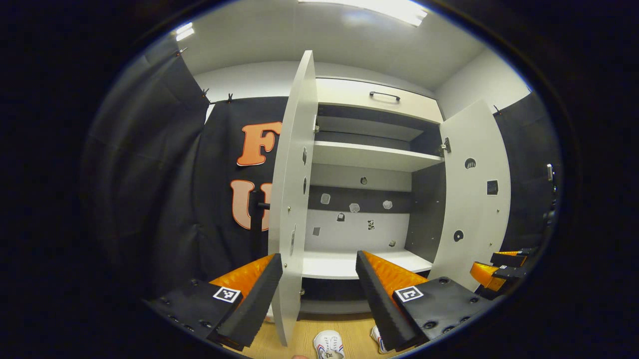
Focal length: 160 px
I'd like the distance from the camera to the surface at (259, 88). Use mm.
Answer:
886 mm.
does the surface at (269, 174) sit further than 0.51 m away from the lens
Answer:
Yep.
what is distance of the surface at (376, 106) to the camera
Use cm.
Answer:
49.0 cm.
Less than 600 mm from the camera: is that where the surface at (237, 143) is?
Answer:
Nope.
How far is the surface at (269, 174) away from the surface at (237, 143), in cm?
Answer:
29.9 cm.
